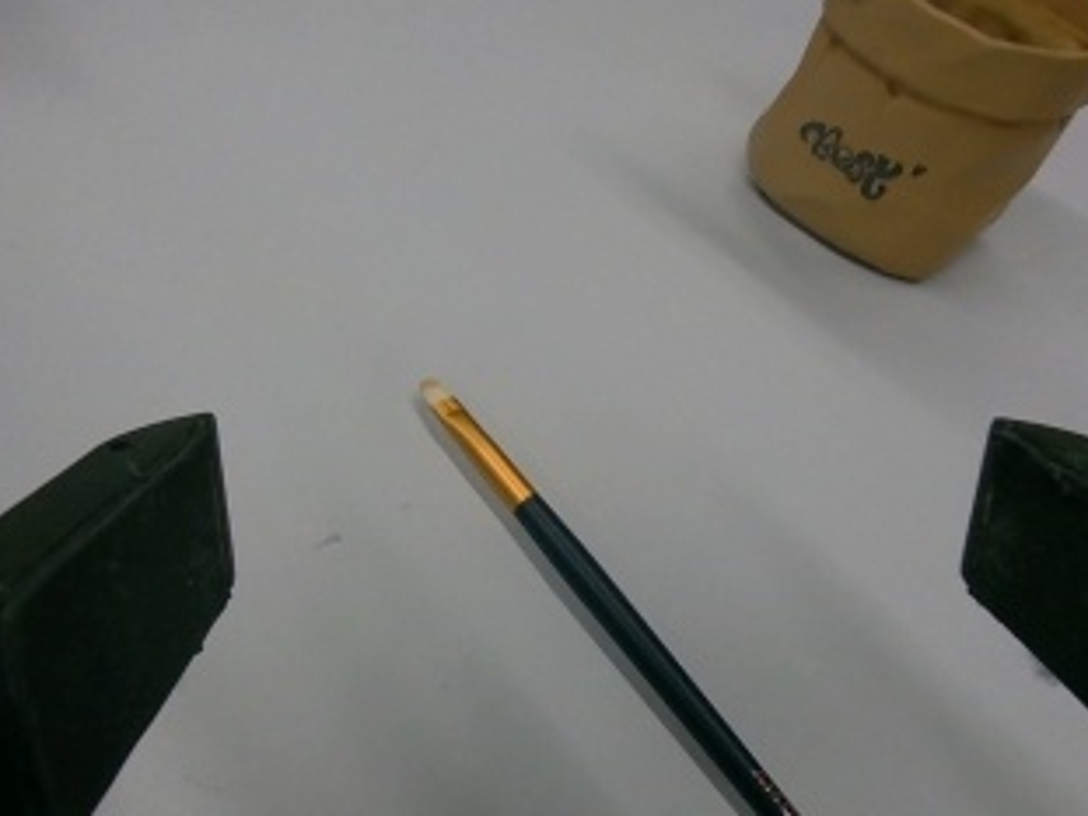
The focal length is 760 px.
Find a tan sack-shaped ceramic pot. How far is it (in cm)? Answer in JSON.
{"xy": [904, 134], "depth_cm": 20.9}
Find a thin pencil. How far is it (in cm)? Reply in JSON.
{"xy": [561, 544], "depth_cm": 16.9}
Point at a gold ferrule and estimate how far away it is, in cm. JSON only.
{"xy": [488, 457], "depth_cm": 18.2}
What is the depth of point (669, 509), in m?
0.184
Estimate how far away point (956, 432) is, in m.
0.207
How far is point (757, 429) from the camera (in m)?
0.202
